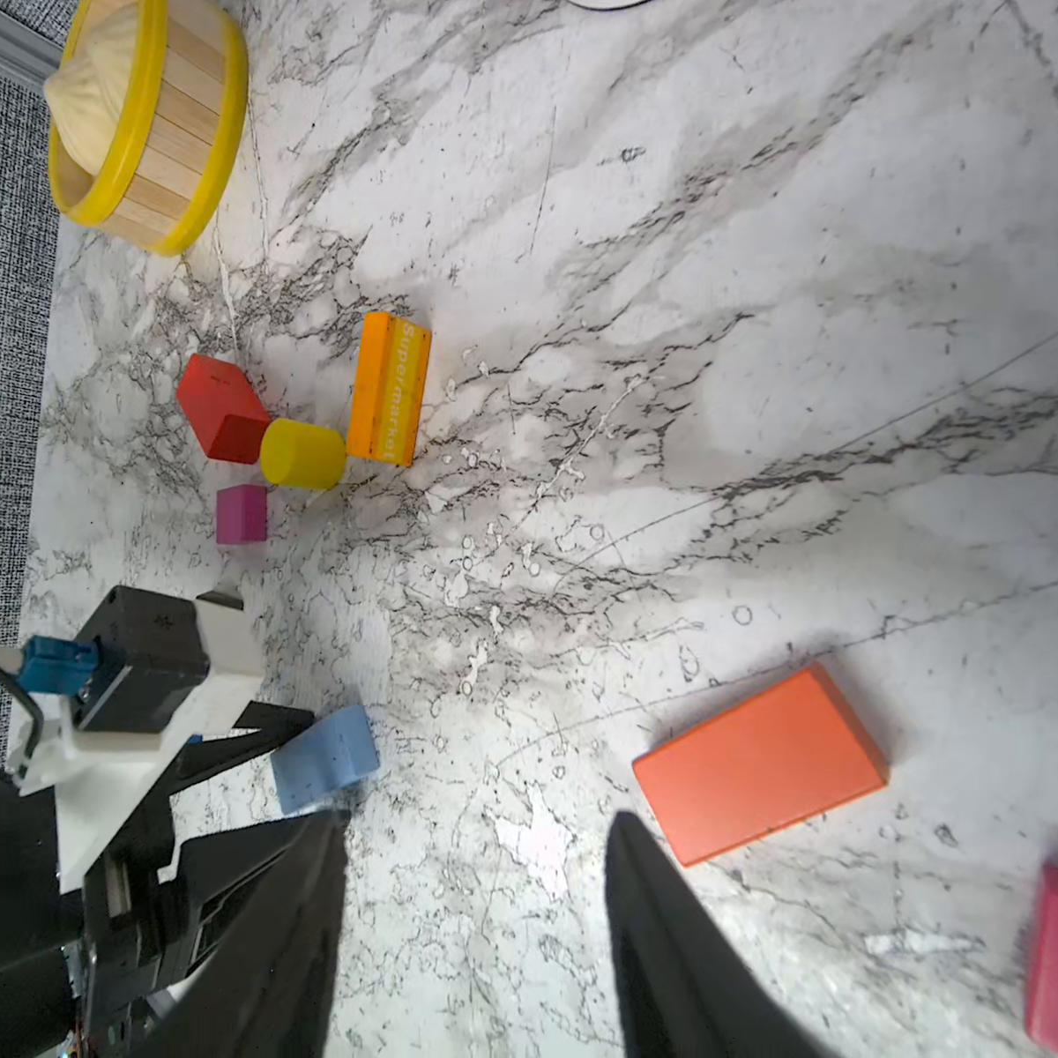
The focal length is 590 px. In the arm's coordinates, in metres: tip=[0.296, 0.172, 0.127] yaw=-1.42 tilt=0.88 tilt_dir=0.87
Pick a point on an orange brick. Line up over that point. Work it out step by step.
Orange brick: at (756, 765)
Going straight down, the gripper lands at: (686, 737)
Gap right in the picture ≈ 0.018 m
Gap up in the picture ≈ -0.005 m
Picture right, in the arm's axes = (cos(yaw), sin(yaw)) = (cos(-1.42), sin(-1.42)) = (0.150, -0.989)
Picture up, in the arm's axes = (-sin(yaw), cos(yaw)) = (0.989, 0.150)
Move = gap right × picture right + gap up × picture up = 0.018 × (0.150, -0.989) + (-0.005) × (0.989, 0.150) = (-0.002, -0.019) m
New position = tip + move = (0.296, 0.172) + (-0.002, -0.019) = (0.294, 0.153) m
Length of the move = √((-0.002)² + (-0.019)²) = 0.019 m
Already lined up (within 0.02 m)? 0.019 < 0.02, so yes
